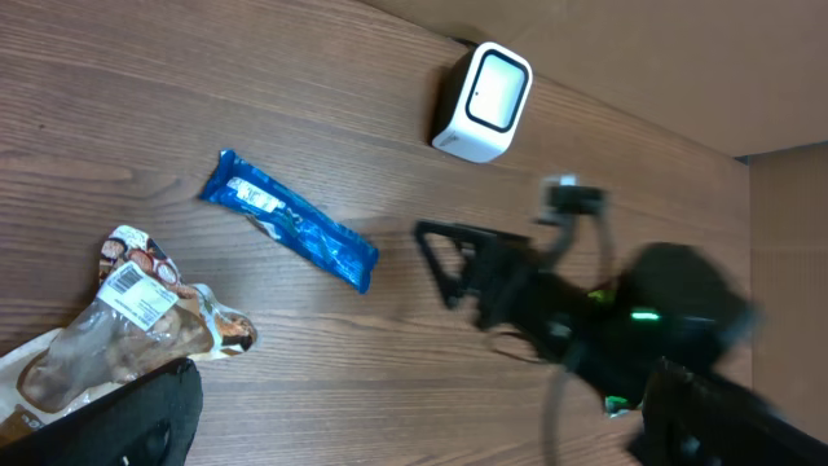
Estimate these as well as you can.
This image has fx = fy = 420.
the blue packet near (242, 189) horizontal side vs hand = Left
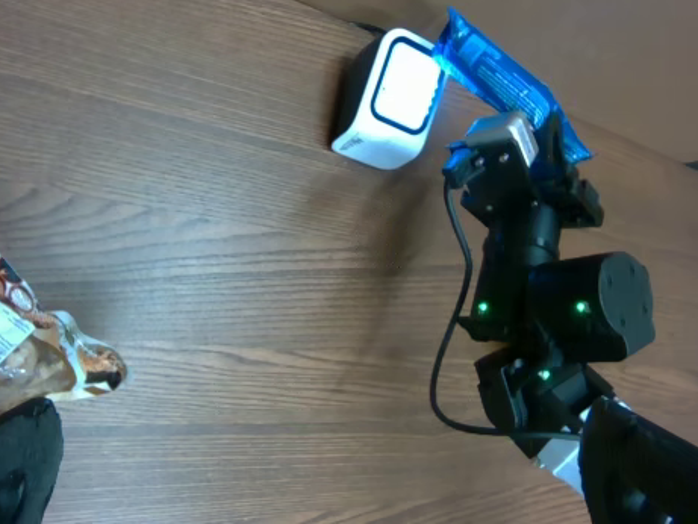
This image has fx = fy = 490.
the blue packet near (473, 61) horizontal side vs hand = Right
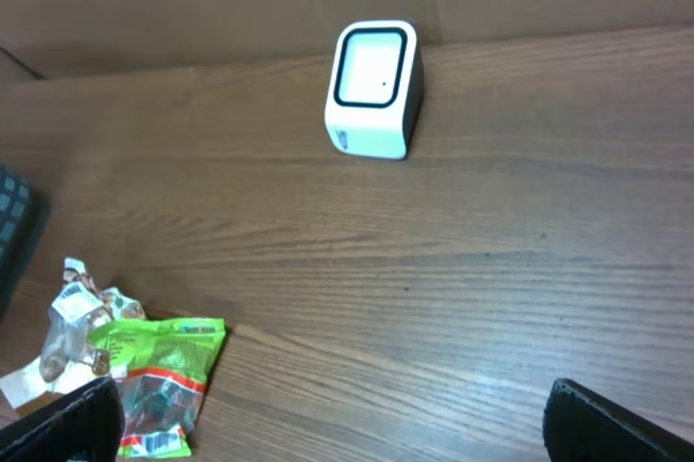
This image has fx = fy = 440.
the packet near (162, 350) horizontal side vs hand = Left
